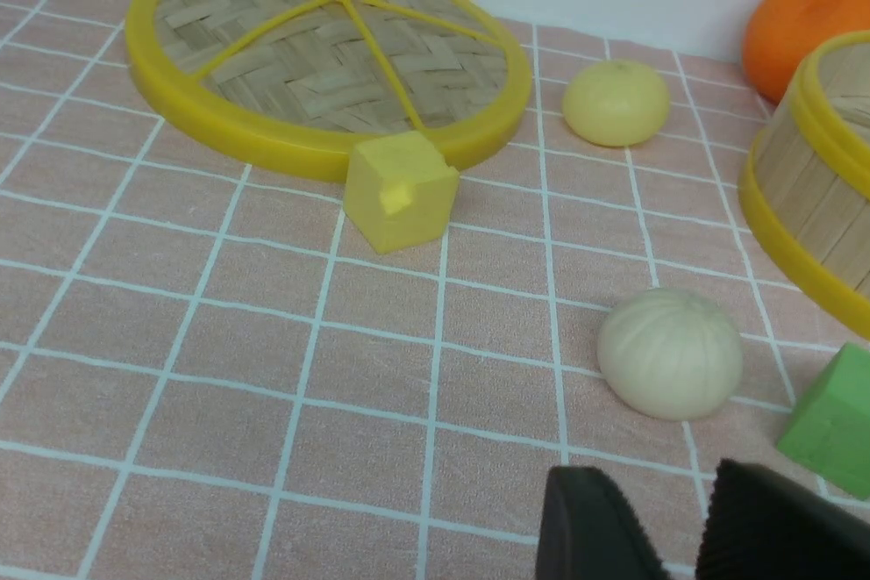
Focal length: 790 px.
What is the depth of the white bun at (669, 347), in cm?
32.3
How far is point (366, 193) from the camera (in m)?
0.36
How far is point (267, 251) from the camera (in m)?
0.36
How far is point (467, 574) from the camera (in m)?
0.26
